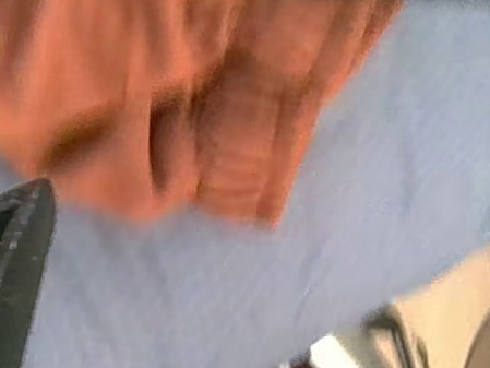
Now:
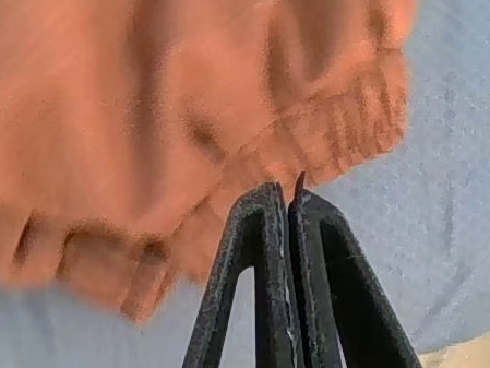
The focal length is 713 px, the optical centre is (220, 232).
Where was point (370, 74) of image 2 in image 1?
out of view
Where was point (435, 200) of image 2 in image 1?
out of view
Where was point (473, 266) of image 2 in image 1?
out of view
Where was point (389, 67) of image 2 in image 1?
out of view
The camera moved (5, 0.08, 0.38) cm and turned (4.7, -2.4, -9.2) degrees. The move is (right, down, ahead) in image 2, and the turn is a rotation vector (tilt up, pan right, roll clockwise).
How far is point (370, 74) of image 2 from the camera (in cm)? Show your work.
Same point in image 1: out of view, so can't triangulate
Estimated depth ~ 24.0 cm
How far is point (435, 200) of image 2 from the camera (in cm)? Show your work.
Same point in image 1: out of view, so can't triangulate
Estimated depth ~ 33.5 cm
